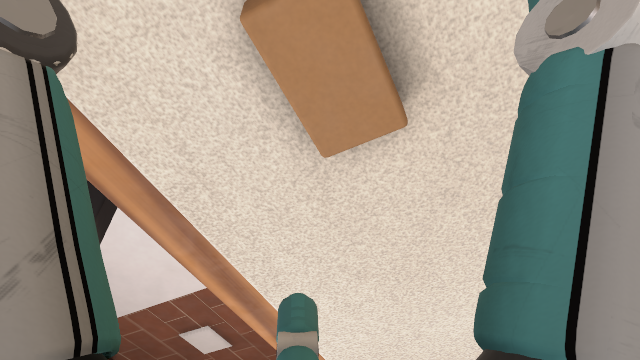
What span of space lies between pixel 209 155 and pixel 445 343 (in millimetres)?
470

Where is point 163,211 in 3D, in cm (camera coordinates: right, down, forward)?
(-16.9, 3.4, 47.0)

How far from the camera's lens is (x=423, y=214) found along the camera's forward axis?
478 millimetres

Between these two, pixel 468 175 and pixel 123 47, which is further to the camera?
pixel 468 175

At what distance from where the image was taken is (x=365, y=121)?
0.356 meters

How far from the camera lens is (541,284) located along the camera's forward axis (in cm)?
4.4

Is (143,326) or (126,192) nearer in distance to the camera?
(126,192)

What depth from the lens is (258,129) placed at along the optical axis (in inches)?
15.73

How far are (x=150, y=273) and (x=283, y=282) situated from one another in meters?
1.313

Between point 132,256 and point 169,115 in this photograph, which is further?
point 132,256

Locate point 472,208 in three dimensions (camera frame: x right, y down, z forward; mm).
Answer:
(166, 31, 474)

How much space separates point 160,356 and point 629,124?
7.825 feet

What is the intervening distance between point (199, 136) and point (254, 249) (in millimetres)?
164

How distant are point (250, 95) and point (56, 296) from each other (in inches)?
13.64

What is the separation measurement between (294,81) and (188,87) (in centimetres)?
10.0

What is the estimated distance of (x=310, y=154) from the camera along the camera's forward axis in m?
0.420

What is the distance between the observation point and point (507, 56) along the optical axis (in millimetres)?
359

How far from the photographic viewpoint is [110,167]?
429mm

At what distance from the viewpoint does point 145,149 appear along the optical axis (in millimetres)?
411

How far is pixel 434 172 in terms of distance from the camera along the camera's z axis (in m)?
0.439

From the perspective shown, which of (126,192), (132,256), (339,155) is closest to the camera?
(339,155)

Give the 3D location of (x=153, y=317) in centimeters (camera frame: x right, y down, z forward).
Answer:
(-72.5, 59.9, 189.8)

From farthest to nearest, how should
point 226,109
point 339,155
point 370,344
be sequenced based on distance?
point 370,344 → point 339,155 → point 226,109
